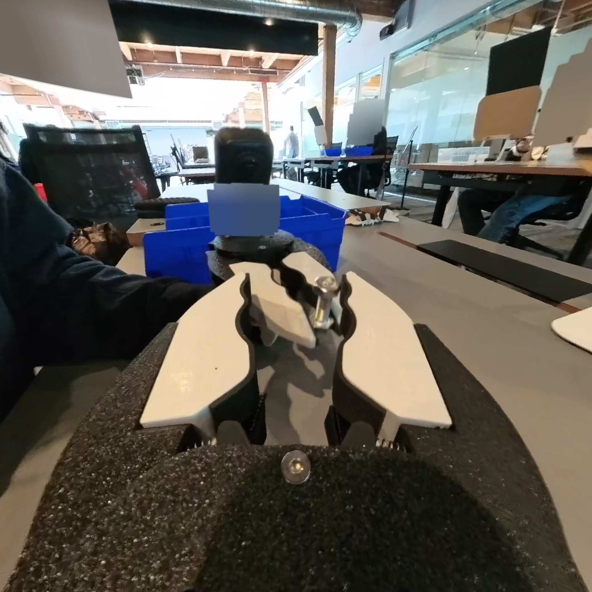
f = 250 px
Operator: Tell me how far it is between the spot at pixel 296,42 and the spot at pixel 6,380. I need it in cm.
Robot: My estimate is 593 cm.
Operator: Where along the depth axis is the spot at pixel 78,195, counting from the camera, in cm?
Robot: It's about 115 cm away.
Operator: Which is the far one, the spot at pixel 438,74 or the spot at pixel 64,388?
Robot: Farther: the spot at pixel 438,74
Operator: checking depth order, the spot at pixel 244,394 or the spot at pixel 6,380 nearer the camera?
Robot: The spot at pixel 244,394 is closest.
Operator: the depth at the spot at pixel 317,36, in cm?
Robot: Maybe 420 cm.
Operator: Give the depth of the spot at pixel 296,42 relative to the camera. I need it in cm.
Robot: About 421 cm from the camera.
